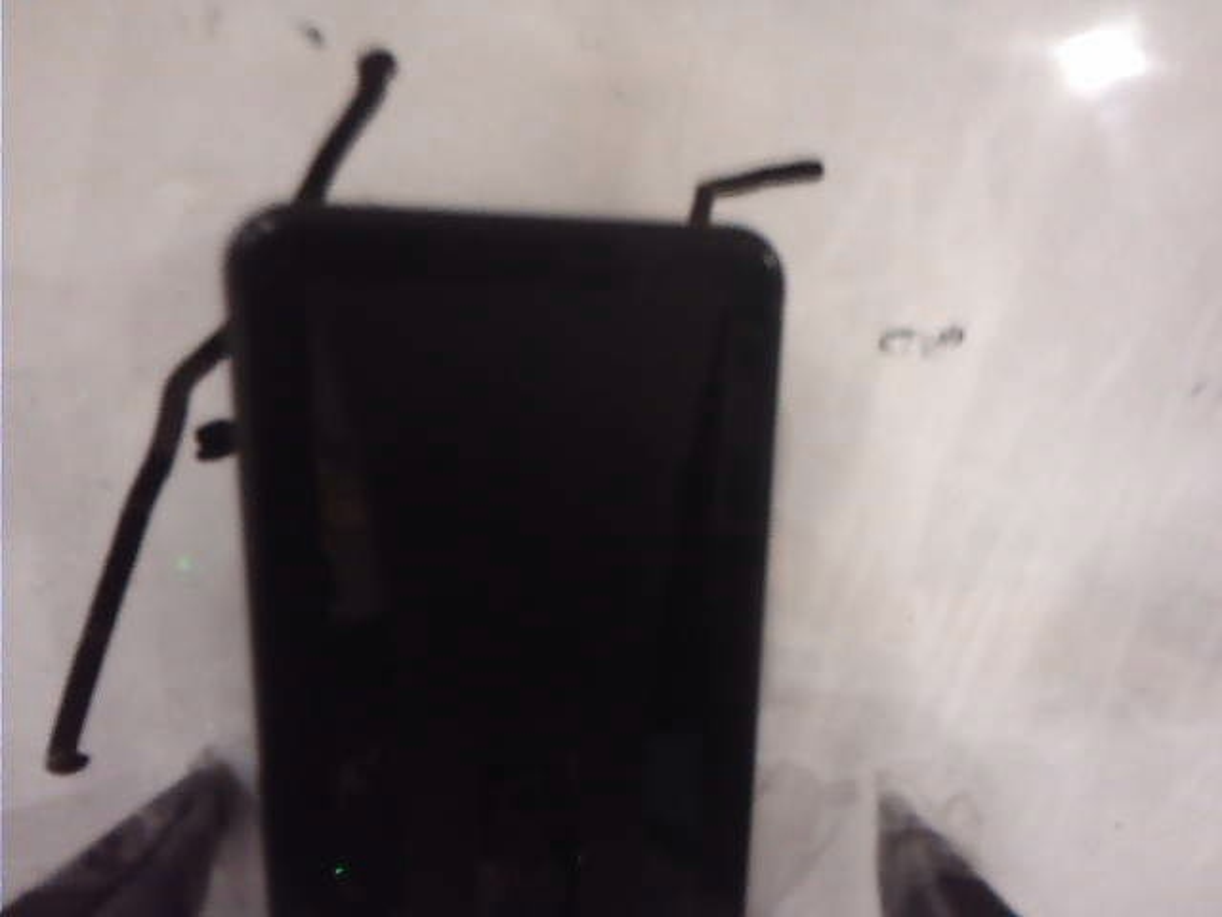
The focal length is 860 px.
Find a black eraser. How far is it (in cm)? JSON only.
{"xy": [506, 556], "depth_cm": 9.8}
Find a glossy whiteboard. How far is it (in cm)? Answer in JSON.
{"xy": [991, 572], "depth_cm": 12.2}
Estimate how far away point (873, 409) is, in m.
0.112
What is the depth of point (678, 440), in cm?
10.1
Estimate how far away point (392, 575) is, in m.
0.096
